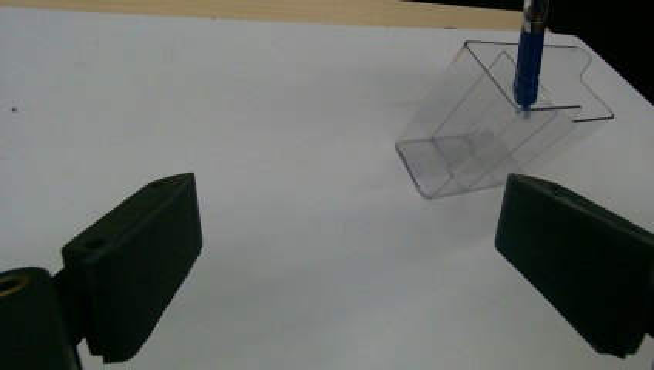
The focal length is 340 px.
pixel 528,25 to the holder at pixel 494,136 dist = 0.064 m
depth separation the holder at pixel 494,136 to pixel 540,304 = 0.038 m
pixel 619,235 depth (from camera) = 0.066 m
